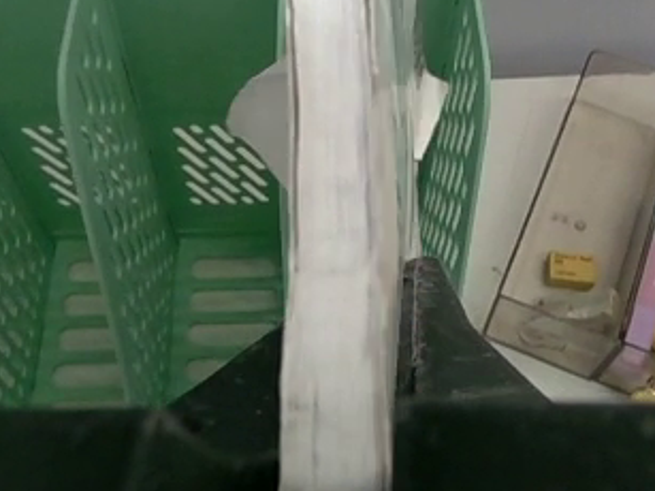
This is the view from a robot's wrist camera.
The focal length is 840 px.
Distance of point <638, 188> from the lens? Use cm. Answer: Its depth is about 61.1 centimetres.
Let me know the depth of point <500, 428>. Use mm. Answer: Close to 34 millimetres.
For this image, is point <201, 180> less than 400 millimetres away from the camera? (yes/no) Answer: no
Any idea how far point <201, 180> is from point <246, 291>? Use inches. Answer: Approximately 3.5 inches.
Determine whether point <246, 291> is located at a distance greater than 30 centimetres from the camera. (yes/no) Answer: yes
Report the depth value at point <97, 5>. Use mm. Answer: I'd say 361 millimetres.
